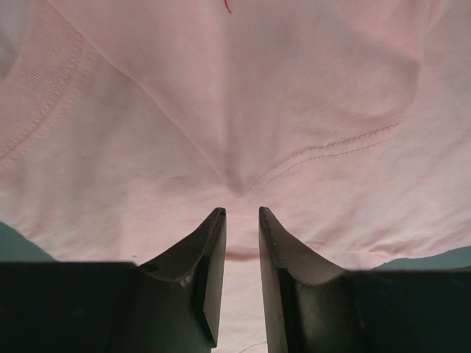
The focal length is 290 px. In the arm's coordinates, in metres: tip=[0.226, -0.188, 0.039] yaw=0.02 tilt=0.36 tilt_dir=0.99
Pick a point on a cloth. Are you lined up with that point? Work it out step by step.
Cloth: at (152, 113)
Where the gripper would land: (232, 186)
Gap right in the image ≈ -0.037 m
Gap up in the image ≈ 0.051 m
Image right, in the arm's axes = (cos(yaw), sin(yaw)) = (cos(0.02), sin(0.02)) = (1.000, 0.020)
Image up, in the arm's axes = (-sin(yaw), cos(yaw)) = (-0.020, 1.000)
Move = gap right · image right + gap up · image up = -0.037 · (1.000, 0.020) + 0.051 · (-0.020, 1.000) = (-0.038, 0.050) m
New position = tip + move = (0.226, -0.188) + (-0.038, 0.050) = (0.188, -0.138) m
Length of the move = √((-0.038)² + 0.050²) = 0.063 m
Lined up (within 0.02 m)? 0.063 ≥ 0.02, so no
